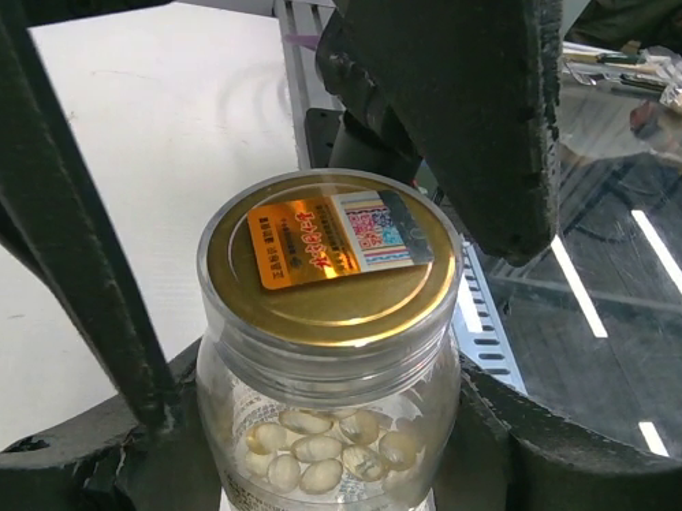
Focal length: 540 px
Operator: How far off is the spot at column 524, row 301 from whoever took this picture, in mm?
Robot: Maybe 388 millimetres.
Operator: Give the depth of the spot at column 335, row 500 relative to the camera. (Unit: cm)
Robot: It's 8.9 centimetres away.
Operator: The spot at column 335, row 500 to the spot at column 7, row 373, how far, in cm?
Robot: That's roughly 23.7 centimetres.
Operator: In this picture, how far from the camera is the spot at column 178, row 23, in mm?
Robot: Depth: 509 millimetres.
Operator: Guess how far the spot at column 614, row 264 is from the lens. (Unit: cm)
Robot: 44.4 centimetres, roughly.
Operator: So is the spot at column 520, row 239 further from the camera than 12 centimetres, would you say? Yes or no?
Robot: No.
